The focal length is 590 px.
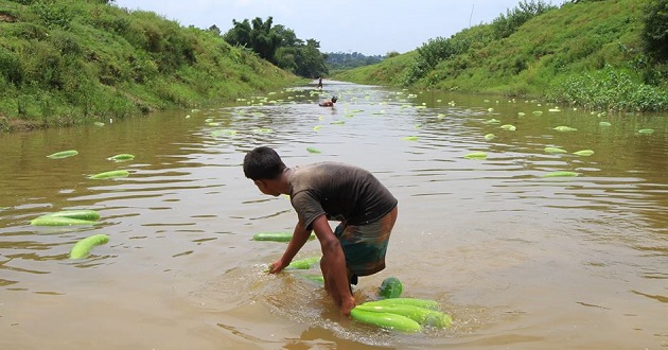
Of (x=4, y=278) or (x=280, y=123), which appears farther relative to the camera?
(x=280, y=123)

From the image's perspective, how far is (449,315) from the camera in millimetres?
3980

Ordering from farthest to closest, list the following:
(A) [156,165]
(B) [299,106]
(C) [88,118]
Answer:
(B) [299,106] → (C) [88,118] → (A) [156,165]

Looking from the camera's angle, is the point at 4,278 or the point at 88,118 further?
the point at 88,118

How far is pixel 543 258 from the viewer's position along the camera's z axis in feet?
16.9

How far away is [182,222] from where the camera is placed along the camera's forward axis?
633cm

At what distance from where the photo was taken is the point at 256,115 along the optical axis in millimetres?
20094

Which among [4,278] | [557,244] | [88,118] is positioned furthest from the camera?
[88,118]

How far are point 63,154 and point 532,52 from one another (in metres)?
32.0

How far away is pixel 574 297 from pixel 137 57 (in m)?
21.0

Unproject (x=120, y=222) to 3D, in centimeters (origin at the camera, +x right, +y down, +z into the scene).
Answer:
(-227, 50, 626)

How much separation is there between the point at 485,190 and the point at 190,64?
23.6 metres

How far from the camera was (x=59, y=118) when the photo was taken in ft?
47.3

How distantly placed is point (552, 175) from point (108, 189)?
620 centimetres

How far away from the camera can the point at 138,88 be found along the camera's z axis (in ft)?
67.9

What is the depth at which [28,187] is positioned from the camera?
304 inches

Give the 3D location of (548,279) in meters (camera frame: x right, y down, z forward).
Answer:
(1.70, 0.83, 4.66)

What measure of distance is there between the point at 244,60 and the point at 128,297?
43480mm

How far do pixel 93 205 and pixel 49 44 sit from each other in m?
11.5

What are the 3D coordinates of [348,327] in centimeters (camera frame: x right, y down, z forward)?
(9, 99, 385)

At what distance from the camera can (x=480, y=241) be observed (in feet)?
18.7

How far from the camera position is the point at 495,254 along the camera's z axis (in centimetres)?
532
